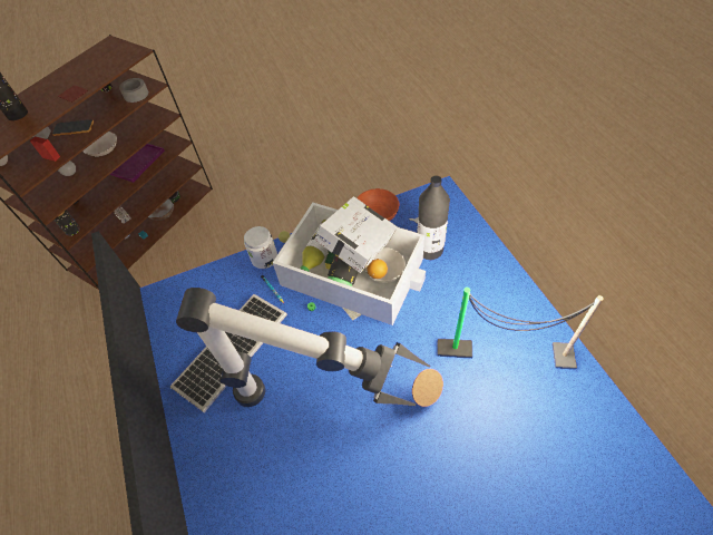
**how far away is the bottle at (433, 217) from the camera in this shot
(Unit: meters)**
1.42

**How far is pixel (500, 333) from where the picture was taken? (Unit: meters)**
1.41

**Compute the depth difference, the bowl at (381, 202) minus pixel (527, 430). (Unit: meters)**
0.47

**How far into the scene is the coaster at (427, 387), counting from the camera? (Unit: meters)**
1.26

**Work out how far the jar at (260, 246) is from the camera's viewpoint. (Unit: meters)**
1.51

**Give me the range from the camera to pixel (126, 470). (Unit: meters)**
0.99

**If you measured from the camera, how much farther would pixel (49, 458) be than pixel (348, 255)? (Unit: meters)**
0.53

